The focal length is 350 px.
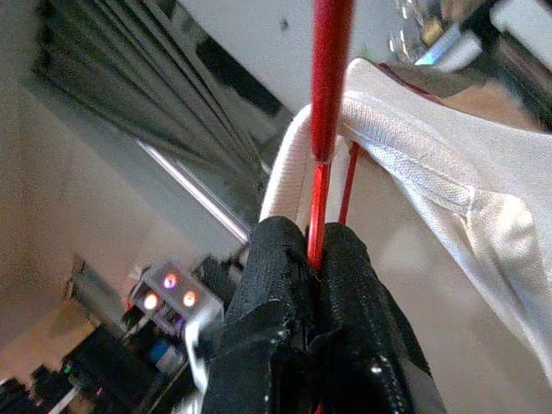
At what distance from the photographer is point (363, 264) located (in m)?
0.075

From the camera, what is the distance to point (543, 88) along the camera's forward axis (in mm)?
895

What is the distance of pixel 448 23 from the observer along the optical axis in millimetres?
971

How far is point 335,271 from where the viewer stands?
0.073 meters

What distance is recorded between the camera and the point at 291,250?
0.073 metres

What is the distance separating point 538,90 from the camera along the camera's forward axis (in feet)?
2.931

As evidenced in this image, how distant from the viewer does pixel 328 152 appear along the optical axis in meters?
0.074

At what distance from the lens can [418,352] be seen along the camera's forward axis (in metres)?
0.068
